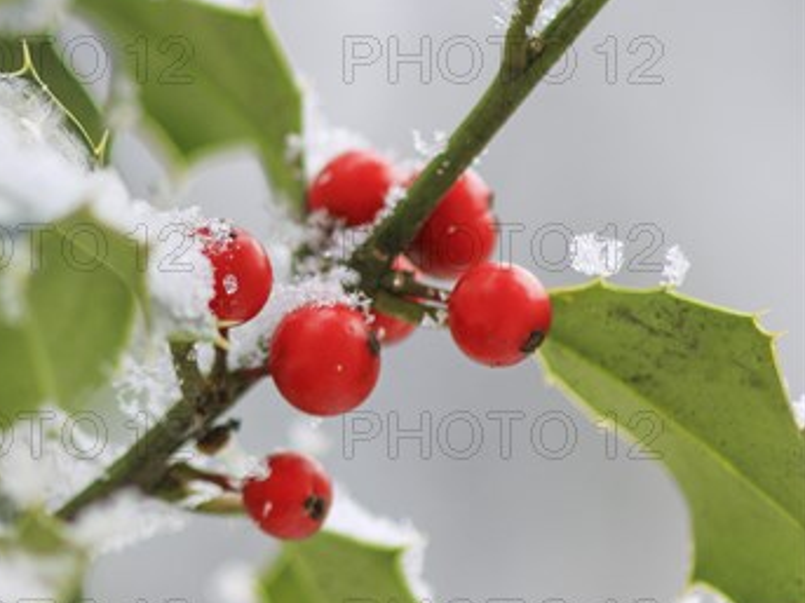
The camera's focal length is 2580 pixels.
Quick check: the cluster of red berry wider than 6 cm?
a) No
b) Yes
a) No
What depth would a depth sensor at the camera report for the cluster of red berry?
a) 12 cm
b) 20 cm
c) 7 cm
b) 20 cm
